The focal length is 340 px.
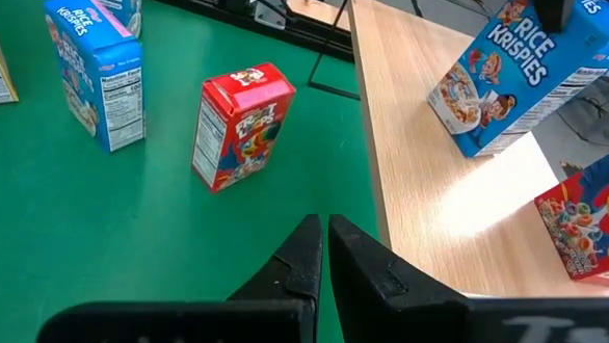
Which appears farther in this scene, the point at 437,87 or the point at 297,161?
the point at 297,161

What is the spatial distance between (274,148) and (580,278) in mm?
310

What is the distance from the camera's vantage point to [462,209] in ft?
0.819

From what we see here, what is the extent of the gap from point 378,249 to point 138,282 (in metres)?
0.265

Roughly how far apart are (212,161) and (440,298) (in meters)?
0.283

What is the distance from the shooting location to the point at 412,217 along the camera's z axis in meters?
0.228

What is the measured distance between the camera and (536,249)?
25.1cm

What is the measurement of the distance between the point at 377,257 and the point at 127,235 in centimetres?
28.5

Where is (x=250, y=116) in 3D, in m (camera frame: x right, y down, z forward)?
(-0.045, -0.046, 0.285)

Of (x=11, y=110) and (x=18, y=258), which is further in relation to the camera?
(x=11, y=110)

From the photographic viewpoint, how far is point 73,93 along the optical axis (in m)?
0.315

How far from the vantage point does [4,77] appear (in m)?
0.308

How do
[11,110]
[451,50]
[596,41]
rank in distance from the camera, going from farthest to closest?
[451,50]
[11,110]
[596,41]

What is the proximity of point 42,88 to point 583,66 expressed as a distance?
47.5 centimetres

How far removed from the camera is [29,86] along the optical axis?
1.143 ft

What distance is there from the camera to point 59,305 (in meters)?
0.251

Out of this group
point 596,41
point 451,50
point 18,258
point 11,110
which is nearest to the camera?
point 596,41

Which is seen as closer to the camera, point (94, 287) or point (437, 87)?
point (94, 287)

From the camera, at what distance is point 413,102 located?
12.29 inches

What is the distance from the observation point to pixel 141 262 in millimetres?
289

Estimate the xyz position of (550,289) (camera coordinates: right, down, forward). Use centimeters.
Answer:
(16.9, 8.1, 23.3)

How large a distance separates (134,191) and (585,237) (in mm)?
376

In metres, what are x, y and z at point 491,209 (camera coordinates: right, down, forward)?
(0.143, 0.029, 0.261)
